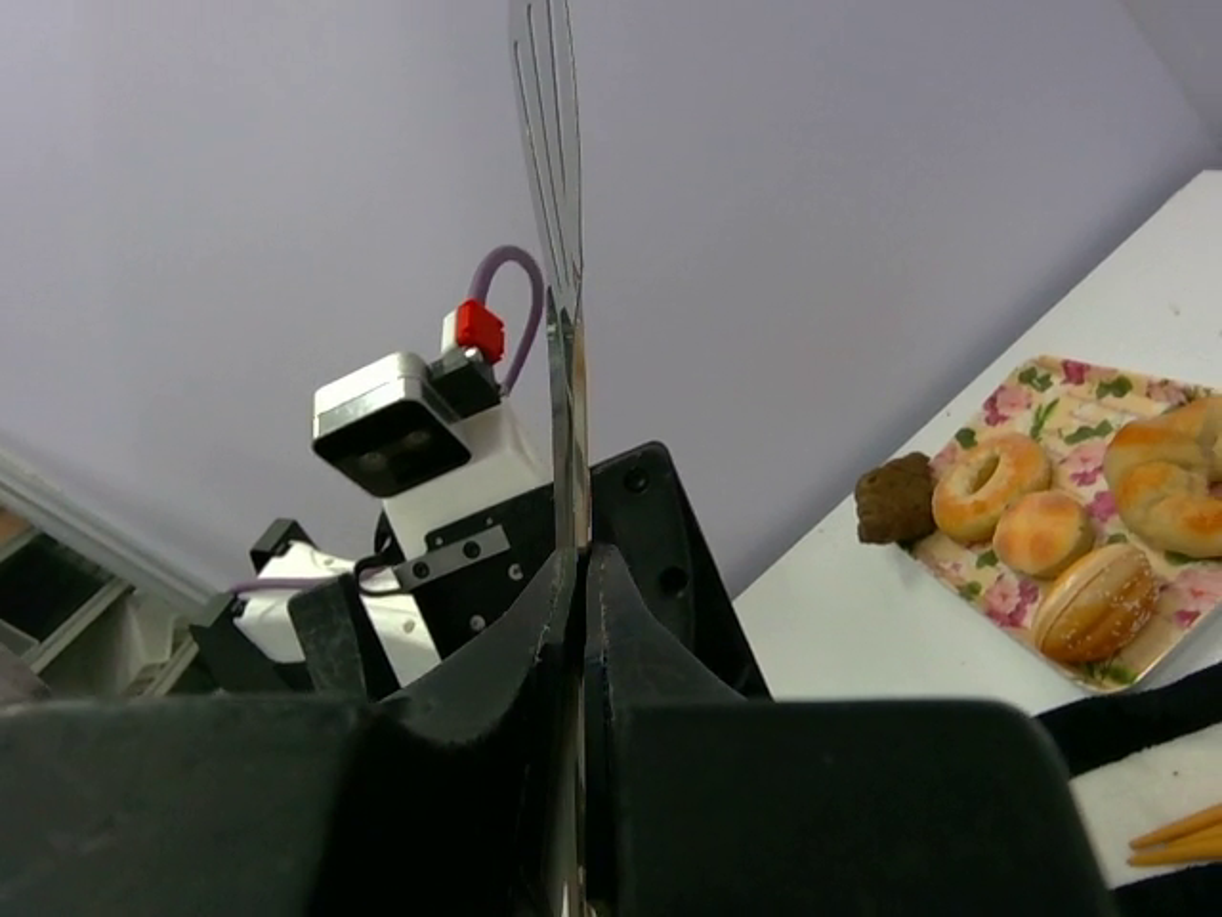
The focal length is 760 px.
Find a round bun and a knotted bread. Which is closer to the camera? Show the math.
Round bun: pixel (1045, 532), depth ≈ 50.7 cm
Knotted bread: pixel (1165, 459), depth ≈ 45.9 cm
Depths: 45.9 < 50.7
Closer to the camera: knotted bread
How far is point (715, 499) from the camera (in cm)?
82.8
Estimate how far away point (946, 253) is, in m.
0.721
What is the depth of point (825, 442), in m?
0.801
